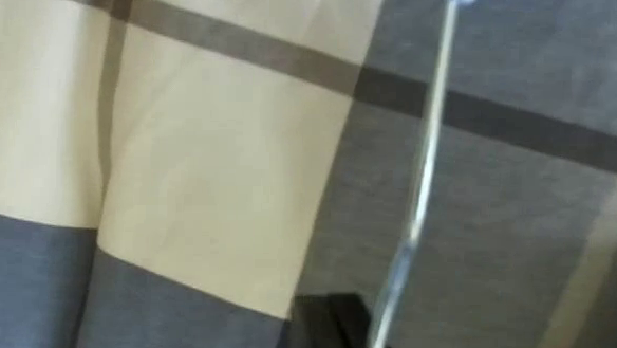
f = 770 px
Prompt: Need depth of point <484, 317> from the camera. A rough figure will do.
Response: 23 cm.

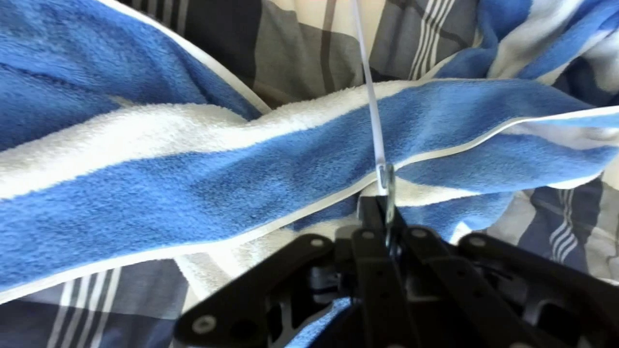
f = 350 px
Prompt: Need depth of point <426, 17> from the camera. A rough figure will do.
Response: 39 cm.

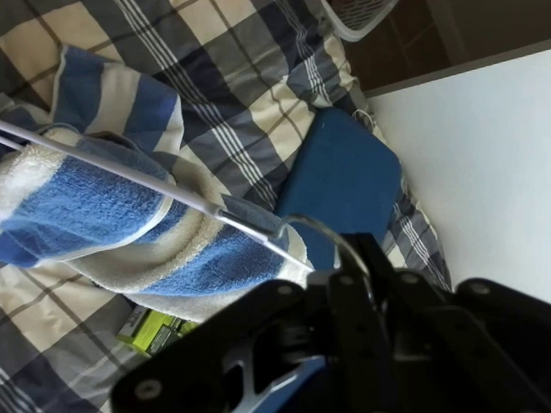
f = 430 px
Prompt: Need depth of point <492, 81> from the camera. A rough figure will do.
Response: 99 cm.

